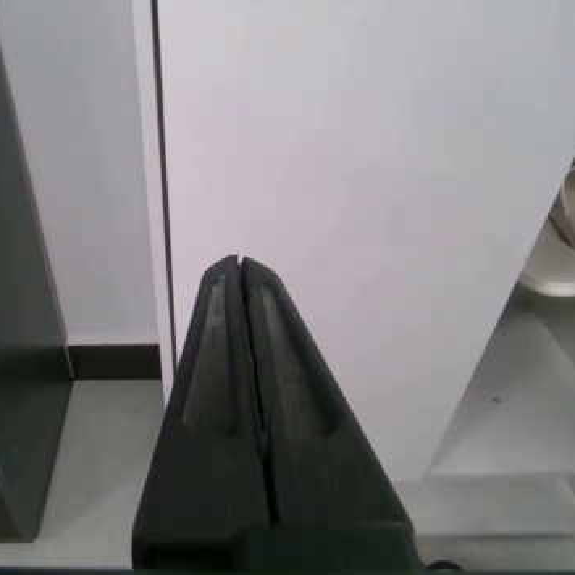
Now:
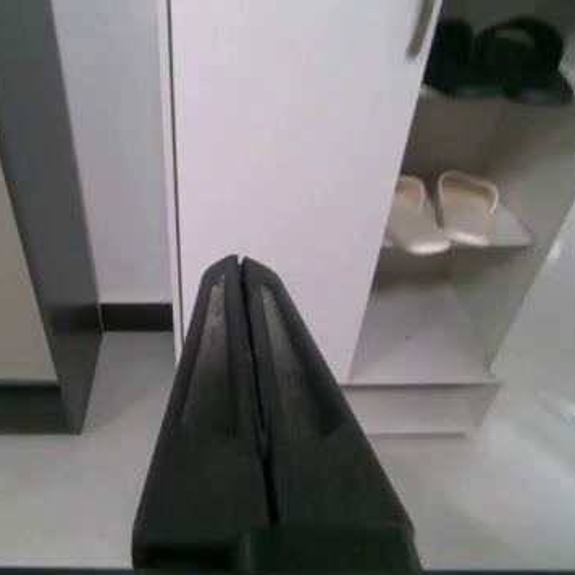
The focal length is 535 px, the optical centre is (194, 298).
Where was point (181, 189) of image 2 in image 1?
[171, 199]
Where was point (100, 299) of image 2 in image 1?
[68, 340]
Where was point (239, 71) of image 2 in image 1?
out of view
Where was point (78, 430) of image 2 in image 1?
[31, 534]
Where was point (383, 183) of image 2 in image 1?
[537, 185]
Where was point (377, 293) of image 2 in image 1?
hidden
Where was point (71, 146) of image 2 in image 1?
[10, 131]
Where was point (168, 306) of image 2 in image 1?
[156, 347]
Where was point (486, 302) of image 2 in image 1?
out of view
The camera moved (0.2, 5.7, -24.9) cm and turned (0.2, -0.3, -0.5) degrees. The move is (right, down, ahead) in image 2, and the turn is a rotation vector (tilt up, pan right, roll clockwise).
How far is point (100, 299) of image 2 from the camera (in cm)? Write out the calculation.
Same point in image 1: (68, 340)
Lens distortion: small
Without the rotation = (68, 340) rotated by (-0.2, 0.3, 0.5) degrees = (71, 341)
Disparity in y = 341 - 299 = 42 px
Pixels from centre = 341 - 298 = 43 px
Depth = (focal length × move down - pixels from centre × move ahead) / disparity = (535 × 5.7 - 43 × (-24.9)) / 42 = (3049.5 - (-1070.7)) / 42 = 4120.2 / 42 = 98.1 cm
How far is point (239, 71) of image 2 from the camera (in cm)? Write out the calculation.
Same point in image 1: out of view, so can't triangulate
Depth by eye ≈ 47.7 cm
